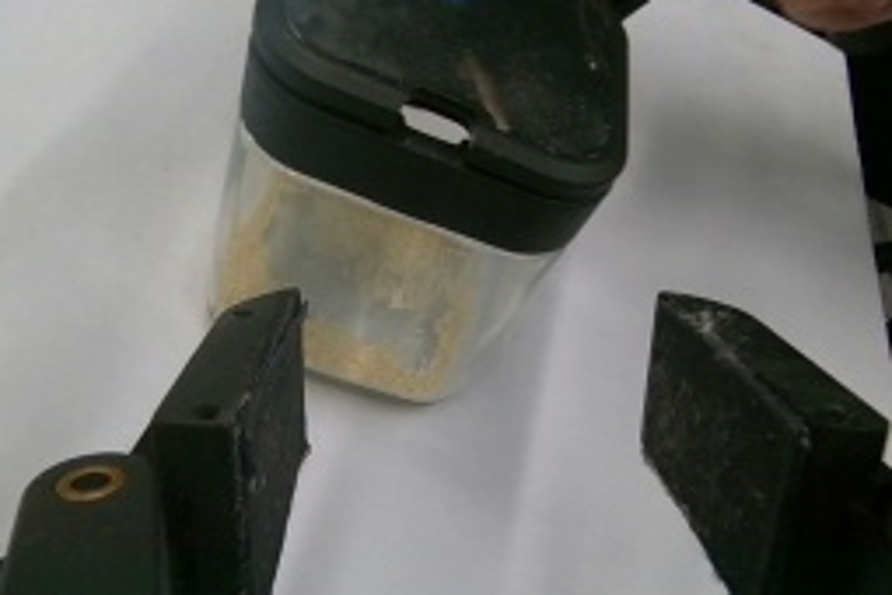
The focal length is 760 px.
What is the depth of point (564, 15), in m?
0.165
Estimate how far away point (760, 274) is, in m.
0.282
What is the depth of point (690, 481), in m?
0.096
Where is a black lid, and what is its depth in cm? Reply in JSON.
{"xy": [414, 15], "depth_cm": 14.7}
